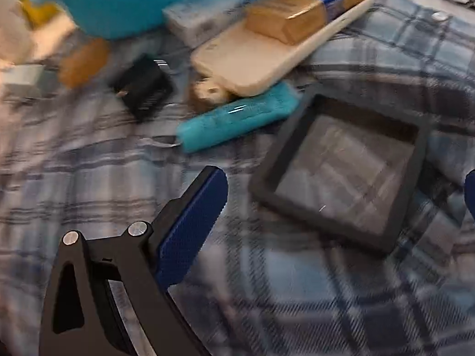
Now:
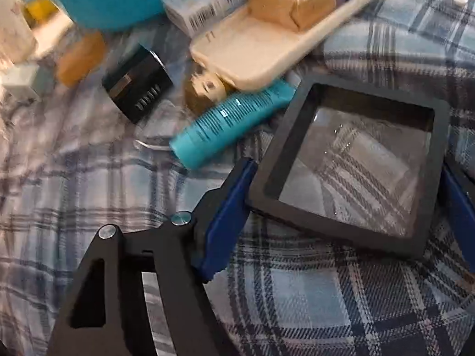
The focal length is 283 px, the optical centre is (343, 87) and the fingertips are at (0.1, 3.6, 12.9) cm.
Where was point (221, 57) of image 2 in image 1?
[221, 66]
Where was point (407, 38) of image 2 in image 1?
[387, 52]
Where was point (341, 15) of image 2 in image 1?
[329, 31]
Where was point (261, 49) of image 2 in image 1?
[257, 60]
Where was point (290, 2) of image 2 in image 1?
[283, 18]
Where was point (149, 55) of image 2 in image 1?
[152, 62]
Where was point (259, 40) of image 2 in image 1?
[255, 51]
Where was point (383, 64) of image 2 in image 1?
[364, 75]
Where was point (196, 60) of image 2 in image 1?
[198, 68]
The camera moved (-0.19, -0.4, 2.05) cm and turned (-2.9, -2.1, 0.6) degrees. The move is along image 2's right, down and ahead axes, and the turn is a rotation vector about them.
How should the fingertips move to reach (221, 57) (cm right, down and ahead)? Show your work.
Same point in image 1: (221, 66)
Lens distortion: small
With the camera's turn undone = (221, 66) rotated by (2.9, 2.1, -0.6) degrees = (232, 53)
Shift in x = 232 − 221 = 11 px
Pixels from centre = 232 − 343 = -111 px
Depth = (focal length × move right − pixels from centre × move ahead) / shift = (283 × (-0.19) − (-111) × 2.05) / 11 = (-53.77 − (-227.55)) / 11 = 173.78 / 11 = 15.8 cm
Right of the camera ≈ -7.3 cm
Down from the camera ≈ -1.8 cm
From the fingertips = (right, down, depth) − fingertips = (-7.3, -1.8, 15.8) − (0.1, 3.6, 12.9) = (-7.4, -5.4, 2.9) cm
Is that point where the fingertips would close? no
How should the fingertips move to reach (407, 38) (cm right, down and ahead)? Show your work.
Same point in image 1: (387, 52)
Lens distortion: too large to triangulate
Estimated depth ≈ 14.9 cm
Right of the camera ≈ 3.5 cm
Down from the camera ≈ -2.7 cm
From the fingertips = (right, down, depth) − fingertips = (3.5, -2.7, 14.9) − (0.1, 3.6, 12.9) = (3.4, -6.3, 2.0) cm
Is that point where the fingertips would close? no
